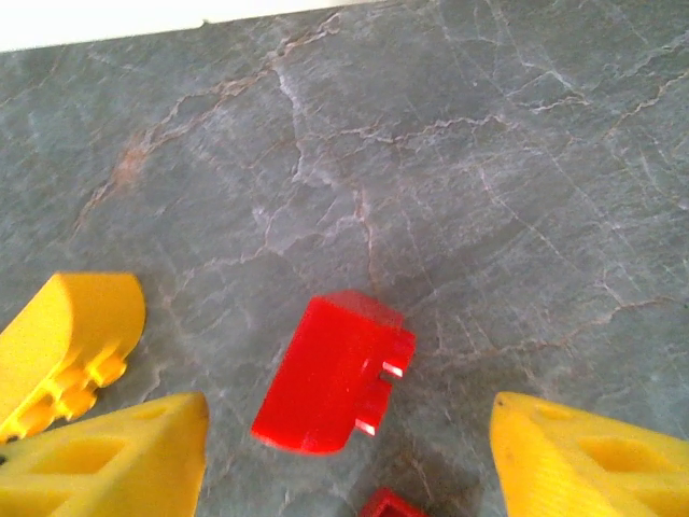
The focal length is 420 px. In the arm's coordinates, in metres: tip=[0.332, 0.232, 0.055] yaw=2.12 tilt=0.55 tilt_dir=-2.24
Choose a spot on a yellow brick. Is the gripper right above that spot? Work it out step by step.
Yellow brick: pixel (70, 339)
Going straight down, the gripper lands at: (350, 413)
Offset right in the image ≈ -0.079 m
Offset up in the image ≈ 0.013 m
Image right, in the arm's axes = (cos(yaw), sin(yaw)) = (cos(2.12), sin(2.12)) = (-0.522, 0.853)
Image up, in the arm's axes = (-sin(yaw), cos(yaw)) = (-0.853, -0.522)
Move = offset right · image right + offset up · image up = -0.079 · (-0.522, 0.853) + 0.013 · (-0.853, -0.522) = (0.030, -0.074) m
Target = tip + move = (0.332, 0.232) + (0.030, -0.074) = (0.362, 0.158) m
Length of the move = √(0.030² + (-0.074)²) = 0.080 m
Lined up (within 0.02 m)? 0.080 ≥ 0.02, so no
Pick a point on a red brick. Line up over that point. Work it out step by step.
Red brick: pixel (335, 372)
Going straight down, the gripper lands at: (350, 413)
Offset right in the image ≈ -0.002 m
Offset up in the image ≈ 0.010 m
Image right, in the arm's axes = (cos(yaw), sin(yaw)) = (cos(2.12), sin(2.12)) = (-0.522, 0.853)
Image up, in the arm's axes = (-sin(yaw), cos(yaw)) = (-0.853, -0.522)
Move = offset right · image right + offset up · image up = -0.002 · (-0.522, 0.853) + 0.010 · (-0.853, -0.522) = (-0.007, -0.007) m
Target = tip + move = (0.332, 0.232) + (-0.007, -0.007) = (0.325, 0.225) m
Length of the move = √((-0.007)² + (-0.007)²) = 0.010 m
Already lined up (within 0.02 m)? 0.010 < 0.02, so yes
